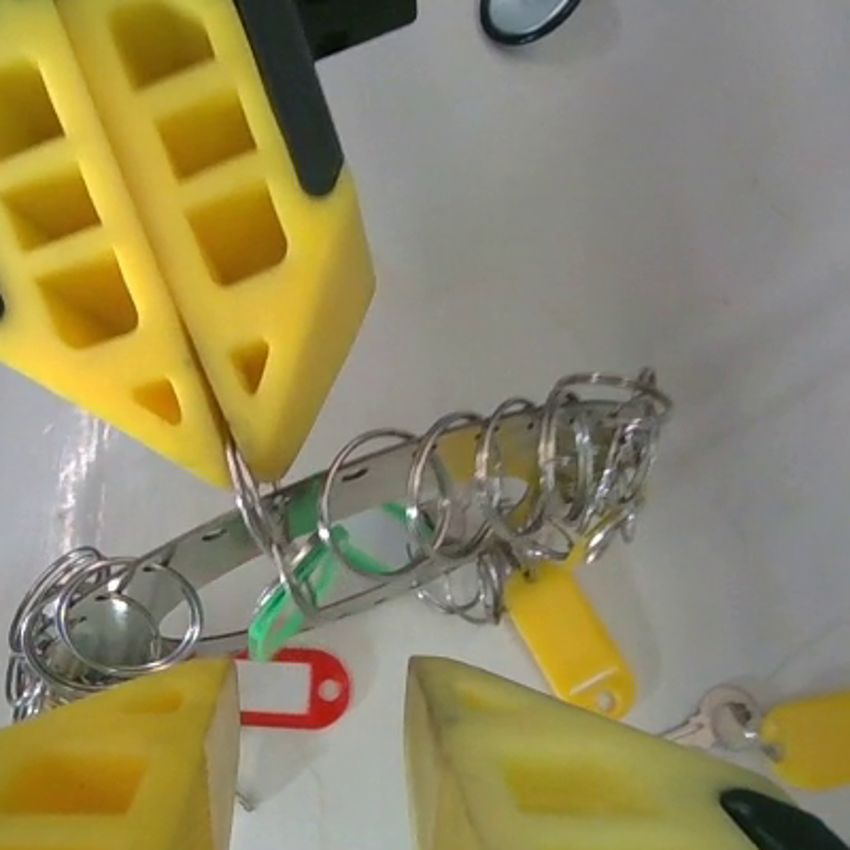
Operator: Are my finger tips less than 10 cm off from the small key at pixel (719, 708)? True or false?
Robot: False.
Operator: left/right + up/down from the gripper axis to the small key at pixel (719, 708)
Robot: Right 11.1 cm and down 10.7 cm.
